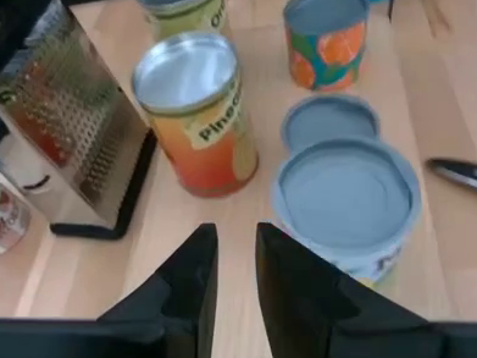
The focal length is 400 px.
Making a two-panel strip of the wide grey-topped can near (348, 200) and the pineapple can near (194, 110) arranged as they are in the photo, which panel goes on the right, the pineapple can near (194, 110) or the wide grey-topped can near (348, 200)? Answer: the wide grey-topped can
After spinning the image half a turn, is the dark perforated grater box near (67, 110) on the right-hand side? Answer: yes
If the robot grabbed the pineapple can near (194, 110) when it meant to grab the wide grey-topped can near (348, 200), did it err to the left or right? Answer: left
